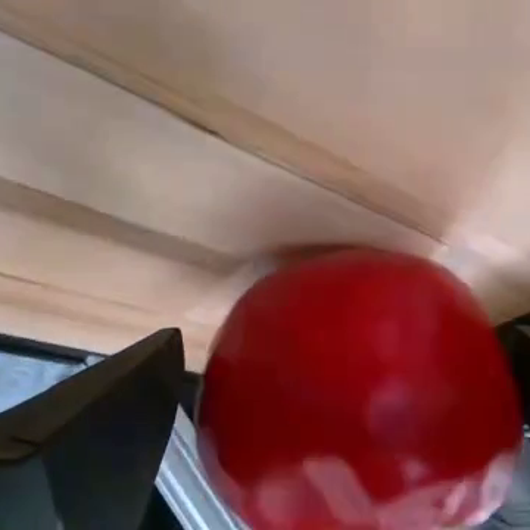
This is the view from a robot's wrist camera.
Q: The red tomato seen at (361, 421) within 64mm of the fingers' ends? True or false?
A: True
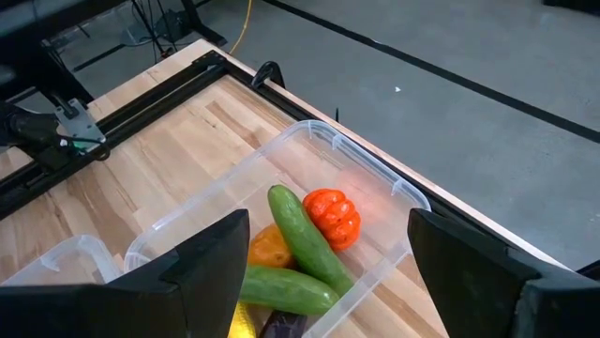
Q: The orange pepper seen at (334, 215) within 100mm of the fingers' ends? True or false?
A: False
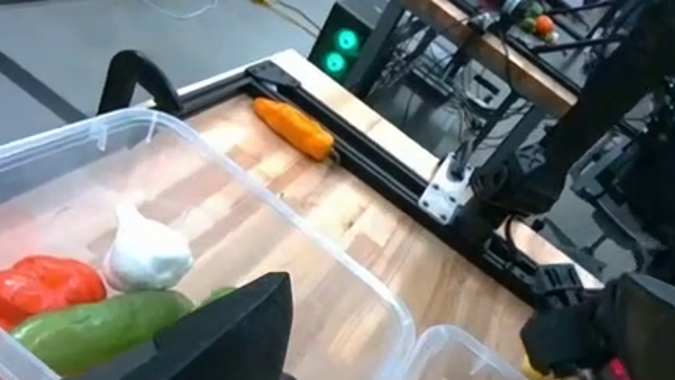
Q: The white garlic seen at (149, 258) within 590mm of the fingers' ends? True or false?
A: True
